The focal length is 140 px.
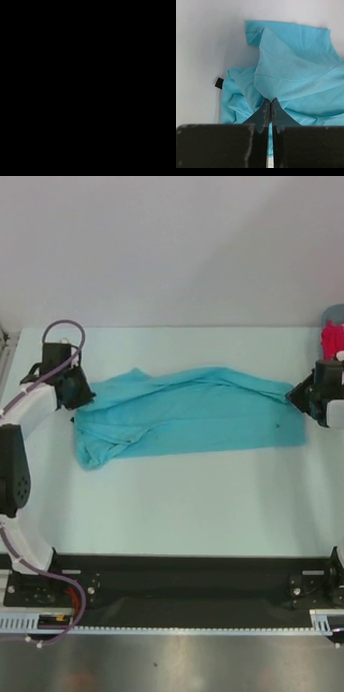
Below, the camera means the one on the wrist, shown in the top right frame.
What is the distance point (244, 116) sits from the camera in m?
0.227

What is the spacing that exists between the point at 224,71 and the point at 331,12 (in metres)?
0.238

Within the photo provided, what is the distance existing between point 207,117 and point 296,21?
0.758 ft

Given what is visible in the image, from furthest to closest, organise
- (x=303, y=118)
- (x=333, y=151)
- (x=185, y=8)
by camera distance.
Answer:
1. (x=303, y=118)
2. (x=185, y=8)
3. (x=333, y=151)

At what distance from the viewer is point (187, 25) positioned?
21.3 centimetres

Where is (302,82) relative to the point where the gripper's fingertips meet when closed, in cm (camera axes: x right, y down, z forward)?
(6.3, -2.1, 8.0)

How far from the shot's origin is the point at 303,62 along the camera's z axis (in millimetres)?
234

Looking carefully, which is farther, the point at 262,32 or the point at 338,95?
the point at 338,95

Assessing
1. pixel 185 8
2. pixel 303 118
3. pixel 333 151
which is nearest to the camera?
pixel 333 151

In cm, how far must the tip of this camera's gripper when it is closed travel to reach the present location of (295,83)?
9.0

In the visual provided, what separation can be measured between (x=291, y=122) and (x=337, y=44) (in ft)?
0.866

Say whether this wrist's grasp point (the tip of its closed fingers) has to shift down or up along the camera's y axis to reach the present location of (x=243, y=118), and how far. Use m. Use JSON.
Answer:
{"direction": "down", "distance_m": 0.039}

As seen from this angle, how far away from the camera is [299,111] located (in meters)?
0.258

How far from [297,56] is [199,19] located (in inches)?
6.64

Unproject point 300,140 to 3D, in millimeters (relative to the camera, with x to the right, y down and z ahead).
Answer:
(9, 13, 31)

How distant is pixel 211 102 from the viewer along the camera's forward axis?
23.3 centimetres

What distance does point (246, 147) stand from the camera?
0.032 m

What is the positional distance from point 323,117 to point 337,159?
0.272 metres

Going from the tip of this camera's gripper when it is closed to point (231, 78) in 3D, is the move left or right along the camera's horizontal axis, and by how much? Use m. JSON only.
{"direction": "left", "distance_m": 0.056}

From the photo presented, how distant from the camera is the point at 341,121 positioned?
27.3 centimetres

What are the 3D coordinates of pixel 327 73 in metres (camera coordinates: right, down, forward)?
(0.126, -0.019, 0.245)

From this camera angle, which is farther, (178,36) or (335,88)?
(335,88)

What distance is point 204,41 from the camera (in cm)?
22.0

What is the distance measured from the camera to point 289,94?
223mm

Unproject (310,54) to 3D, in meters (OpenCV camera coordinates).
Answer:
(0.096, -0.056, 0.250)

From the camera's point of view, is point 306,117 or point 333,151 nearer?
point 333,151

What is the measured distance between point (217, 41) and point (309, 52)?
16.3 cm
